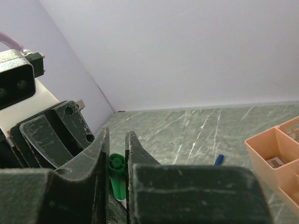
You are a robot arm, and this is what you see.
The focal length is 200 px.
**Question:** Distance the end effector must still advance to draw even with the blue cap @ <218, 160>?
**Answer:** Something like 5.5in.

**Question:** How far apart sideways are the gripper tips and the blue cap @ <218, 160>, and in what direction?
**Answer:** Maybe 8.7in right.

